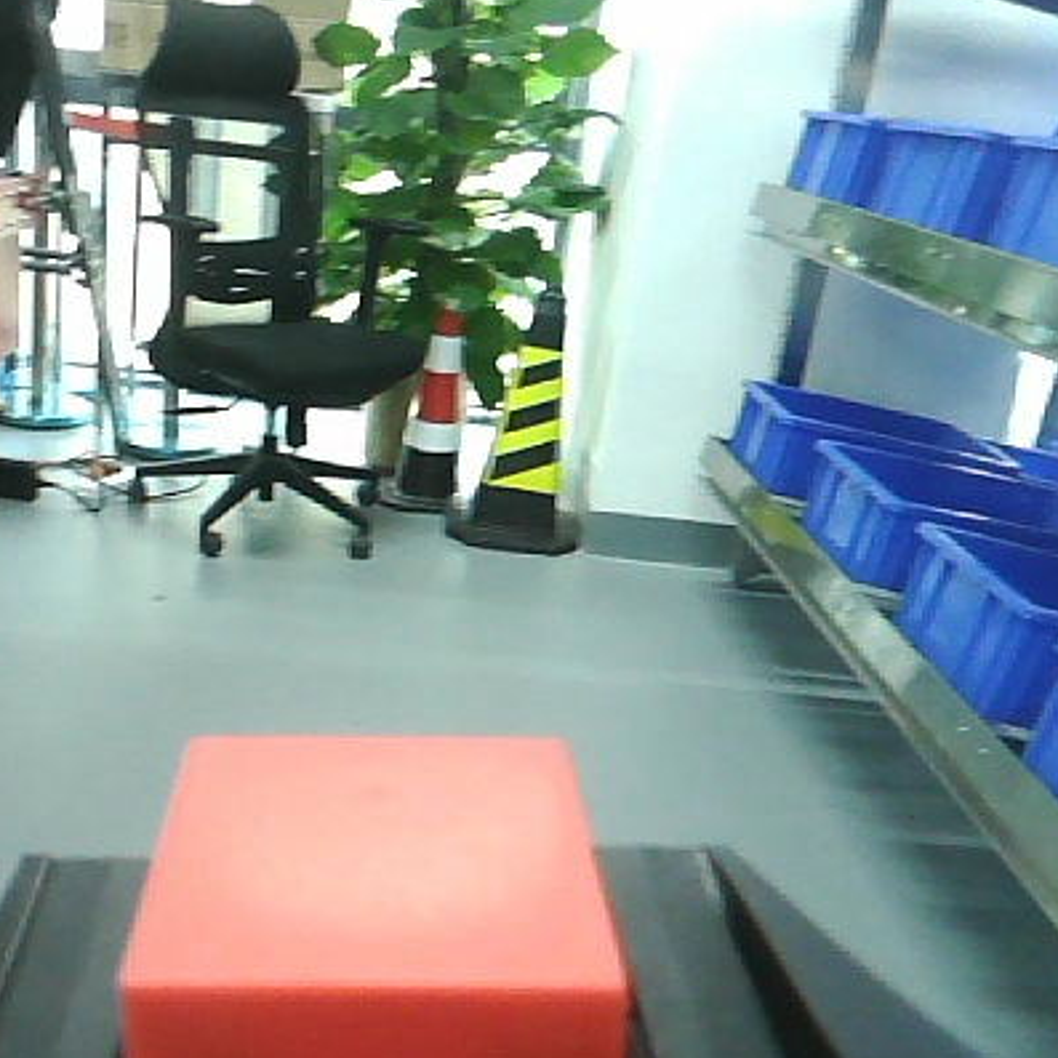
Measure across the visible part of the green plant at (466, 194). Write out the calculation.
Actual size: about 72.0 cm
Edges: (334, 194), (603, 194)
Size in pixels = 603 - 334 = 269 px
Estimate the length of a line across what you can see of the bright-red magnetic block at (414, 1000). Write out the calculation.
Actual size: about 3.2 cm
Edges: (123, 1000), (627, 1000)
Size in pixels = 627 - 123 = 504 px
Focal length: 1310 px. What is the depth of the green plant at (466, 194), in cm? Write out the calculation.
Depth = focal length * actual size / size in pixels = 1310 * 72.0 / 269 = 350.6 cm
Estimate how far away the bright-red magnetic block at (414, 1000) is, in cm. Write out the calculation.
Depth = focal length * actual size / size in pixels = 1310 * 3.2 / 504 = 8.3 cm
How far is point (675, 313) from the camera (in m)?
2.959
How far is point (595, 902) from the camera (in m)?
0.090
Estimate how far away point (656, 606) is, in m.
2.904
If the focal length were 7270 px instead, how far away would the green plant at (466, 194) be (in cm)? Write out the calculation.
Depth = focal length * actual size / size in pixels = 7270 * 72.0 / 269 = 1945.9 cm
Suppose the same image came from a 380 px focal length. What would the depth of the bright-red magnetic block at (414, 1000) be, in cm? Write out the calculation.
Depth = focal length * actual size / size in pixels = 380 * 3.2 / 504 = 2.4 cm
